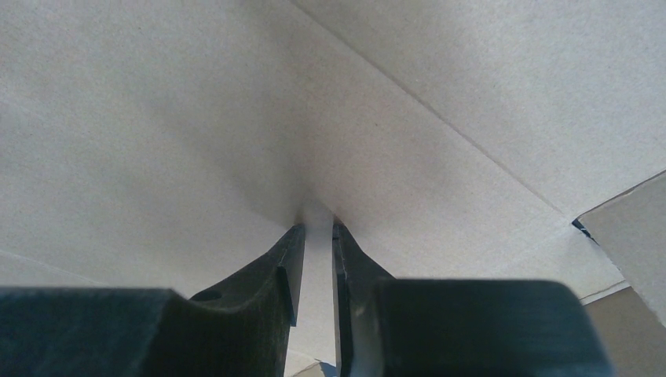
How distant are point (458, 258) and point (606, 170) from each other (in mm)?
67

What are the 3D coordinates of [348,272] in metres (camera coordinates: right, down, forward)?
(0.004, 0.021, 0.089)

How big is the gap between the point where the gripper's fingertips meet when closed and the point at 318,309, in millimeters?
63

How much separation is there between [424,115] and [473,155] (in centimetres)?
2.6

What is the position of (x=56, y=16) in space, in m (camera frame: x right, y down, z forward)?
(-0.078, -0.049, 0.095)

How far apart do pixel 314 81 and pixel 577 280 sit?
0.162 m

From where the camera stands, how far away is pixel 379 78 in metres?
0.104

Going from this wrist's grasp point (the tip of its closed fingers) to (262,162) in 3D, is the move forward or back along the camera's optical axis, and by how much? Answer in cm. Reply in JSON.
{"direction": "back", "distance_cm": 2.4}

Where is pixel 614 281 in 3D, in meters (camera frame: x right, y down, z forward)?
(0.141, 0.045, 0.169)

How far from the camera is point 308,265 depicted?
16.5 centimetres

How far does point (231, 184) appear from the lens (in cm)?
13.2

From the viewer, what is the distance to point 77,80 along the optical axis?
10.7 cm

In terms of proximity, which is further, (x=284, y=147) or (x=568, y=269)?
(x=568, y=269)

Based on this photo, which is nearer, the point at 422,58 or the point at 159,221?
the point at 422,58

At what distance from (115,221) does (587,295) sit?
0.771ft

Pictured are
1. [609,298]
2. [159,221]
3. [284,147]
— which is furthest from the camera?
[609,298]

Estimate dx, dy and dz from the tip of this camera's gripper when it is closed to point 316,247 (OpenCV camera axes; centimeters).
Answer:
(0.0, 0.8, 0.6)

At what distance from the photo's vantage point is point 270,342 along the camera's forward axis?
0.070m

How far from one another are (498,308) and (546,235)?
0.139 m

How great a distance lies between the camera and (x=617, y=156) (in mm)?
120

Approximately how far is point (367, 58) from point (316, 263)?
99 mm

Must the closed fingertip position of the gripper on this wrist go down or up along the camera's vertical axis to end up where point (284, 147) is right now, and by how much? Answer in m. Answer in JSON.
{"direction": "up", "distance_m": 0.033}

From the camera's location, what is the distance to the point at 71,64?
0.104 meters

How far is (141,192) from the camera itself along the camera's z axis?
0.446 ft

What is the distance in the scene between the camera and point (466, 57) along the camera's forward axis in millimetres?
100

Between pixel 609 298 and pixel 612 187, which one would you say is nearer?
pixel 612 187

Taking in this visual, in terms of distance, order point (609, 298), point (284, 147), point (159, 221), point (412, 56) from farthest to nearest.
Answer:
point (609, 298), point (159, 221), point (284, 147), point (412, 56)
